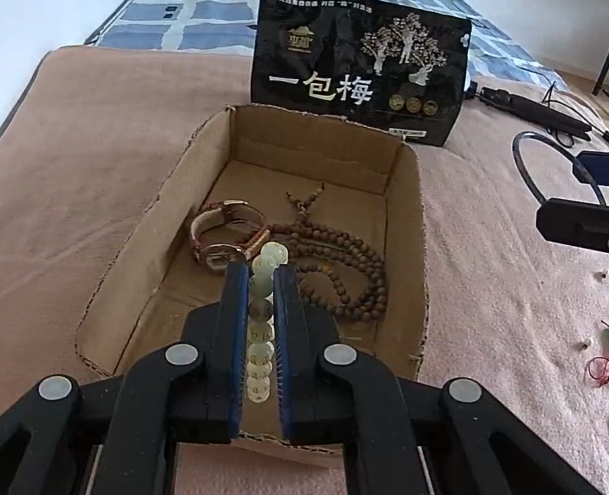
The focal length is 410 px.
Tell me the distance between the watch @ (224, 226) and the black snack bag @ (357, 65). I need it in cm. About 22.3 centimetres, straight-line.
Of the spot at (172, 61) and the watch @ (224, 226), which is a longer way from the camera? The spot at (172, 61), by depth.
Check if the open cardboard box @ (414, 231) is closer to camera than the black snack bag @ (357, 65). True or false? True
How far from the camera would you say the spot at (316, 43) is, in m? About 0.375 metres.
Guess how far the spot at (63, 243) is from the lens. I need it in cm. It's 27.9 centimetres away.
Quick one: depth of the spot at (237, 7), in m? 0.716 metres from the camera.
